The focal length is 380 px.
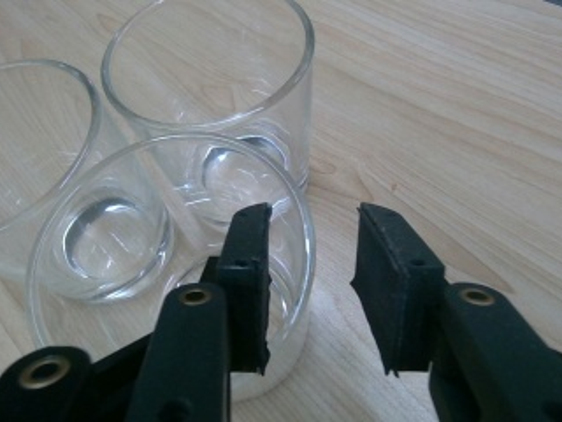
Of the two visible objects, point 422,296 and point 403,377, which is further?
point 403,377

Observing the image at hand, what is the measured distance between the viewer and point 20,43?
0.283 metres

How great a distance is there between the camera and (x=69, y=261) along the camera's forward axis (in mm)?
181

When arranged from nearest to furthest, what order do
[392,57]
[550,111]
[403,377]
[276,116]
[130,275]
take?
1. [276,116]
2. [403,377]
3. [130,275]
4. [550,111]
5. [392,57]

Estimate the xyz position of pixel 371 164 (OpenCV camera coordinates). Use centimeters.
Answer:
(4.7, -2.4, 19.9)

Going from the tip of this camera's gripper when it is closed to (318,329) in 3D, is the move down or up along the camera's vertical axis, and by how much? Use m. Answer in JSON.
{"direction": "down", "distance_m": 0.044}

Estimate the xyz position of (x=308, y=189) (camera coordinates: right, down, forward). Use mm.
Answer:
(14, -11, 196)

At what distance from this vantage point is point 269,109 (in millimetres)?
115

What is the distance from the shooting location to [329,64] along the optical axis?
0.237 meters

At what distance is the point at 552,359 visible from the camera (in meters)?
0.055

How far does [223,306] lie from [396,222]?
0.048 metres

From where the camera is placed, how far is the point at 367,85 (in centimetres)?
22.5

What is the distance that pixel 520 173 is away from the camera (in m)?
0.187

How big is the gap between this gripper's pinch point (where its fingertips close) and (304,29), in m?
0.071

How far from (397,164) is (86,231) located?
0.158m

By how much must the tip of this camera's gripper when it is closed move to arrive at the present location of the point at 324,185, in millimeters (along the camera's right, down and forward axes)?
(13, -20, 84)

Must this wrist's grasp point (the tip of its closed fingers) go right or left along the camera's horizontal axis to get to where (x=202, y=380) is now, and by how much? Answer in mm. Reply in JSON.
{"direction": "left", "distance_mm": 19}

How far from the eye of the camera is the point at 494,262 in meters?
0.168

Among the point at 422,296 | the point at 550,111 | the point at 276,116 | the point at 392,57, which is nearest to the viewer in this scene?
the point at 422,296

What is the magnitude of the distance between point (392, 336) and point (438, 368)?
10mm

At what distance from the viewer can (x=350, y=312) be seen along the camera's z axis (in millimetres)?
165

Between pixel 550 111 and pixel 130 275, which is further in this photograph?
pixel 550 111

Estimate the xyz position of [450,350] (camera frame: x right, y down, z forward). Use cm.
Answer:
(3.1, 2.5, 6.9)

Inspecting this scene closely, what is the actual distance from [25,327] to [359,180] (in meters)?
0.175

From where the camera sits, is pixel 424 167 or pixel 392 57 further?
pixel 392 57

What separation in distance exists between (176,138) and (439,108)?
15.7 cm

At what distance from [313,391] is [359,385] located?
1.8 centimetres
